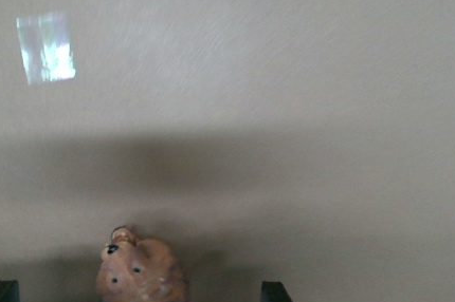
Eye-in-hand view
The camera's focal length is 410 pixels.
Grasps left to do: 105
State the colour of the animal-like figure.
Orange-brown
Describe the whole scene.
A plain greyish-beige surface fills most of the view, with soft dark shadows across its lower half. A small brownish animal-like figure sits at the bottom edge between two dark gripper tips, and a shiny, translucent patch is near the upper left corner.
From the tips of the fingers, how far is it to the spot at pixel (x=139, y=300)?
2.9 cm.
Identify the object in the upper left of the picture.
It is a small, shiny, translucent patch that looks like a piece of clear tape or film.
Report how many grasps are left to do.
There are 105 grasps left to do.
